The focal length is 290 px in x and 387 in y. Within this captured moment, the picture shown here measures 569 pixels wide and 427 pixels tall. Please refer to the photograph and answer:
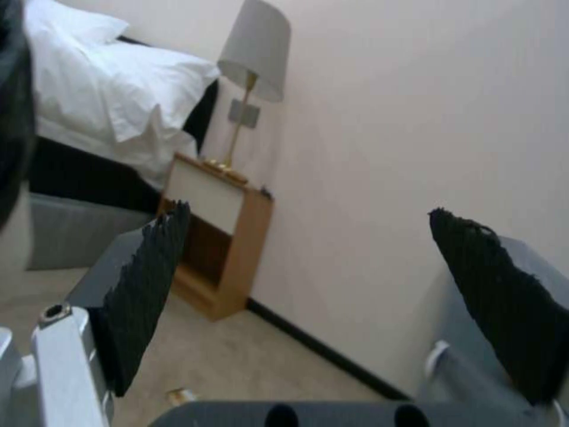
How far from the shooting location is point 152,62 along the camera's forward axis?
4.762 ft

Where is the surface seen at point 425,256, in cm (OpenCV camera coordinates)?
(61.9, 13.9, 126.3)

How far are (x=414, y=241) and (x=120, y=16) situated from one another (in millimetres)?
2067

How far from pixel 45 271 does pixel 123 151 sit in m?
0.388

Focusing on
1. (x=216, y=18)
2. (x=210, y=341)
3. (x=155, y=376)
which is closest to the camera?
(x=155, y=376)

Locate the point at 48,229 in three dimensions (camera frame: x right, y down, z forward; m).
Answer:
(-0.761, 0.036, 0.926)

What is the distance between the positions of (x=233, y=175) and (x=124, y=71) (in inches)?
19.77

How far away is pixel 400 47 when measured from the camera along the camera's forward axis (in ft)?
4.496

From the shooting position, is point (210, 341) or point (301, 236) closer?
point (210, 341)

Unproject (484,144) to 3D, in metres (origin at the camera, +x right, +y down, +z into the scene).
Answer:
(0.857, -0.225, 1.226)

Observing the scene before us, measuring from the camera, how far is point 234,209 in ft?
3.886

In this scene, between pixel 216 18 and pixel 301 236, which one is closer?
pixel 301 236

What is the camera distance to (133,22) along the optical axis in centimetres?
185.9

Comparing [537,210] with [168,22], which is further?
[168,22]

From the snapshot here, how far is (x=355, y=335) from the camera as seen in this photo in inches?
52.02

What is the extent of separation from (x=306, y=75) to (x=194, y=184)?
73.2 cm

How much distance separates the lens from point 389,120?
1362 millimetres

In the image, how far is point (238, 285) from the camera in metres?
1.332

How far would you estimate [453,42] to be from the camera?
129.7cm

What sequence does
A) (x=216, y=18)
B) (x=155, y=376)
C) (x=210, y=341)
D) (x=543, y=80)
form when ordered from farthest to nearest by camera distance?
1. (x=216, y=18)
2. (x=543, y=80)
3. (x=210, y=341)
4. (x=155, y=376)

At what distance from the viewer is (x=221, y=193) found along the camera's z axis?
120.4 centimetres

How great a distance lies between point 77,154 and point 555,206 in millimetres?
1787

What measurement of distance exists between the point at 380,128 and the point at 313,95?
364mm
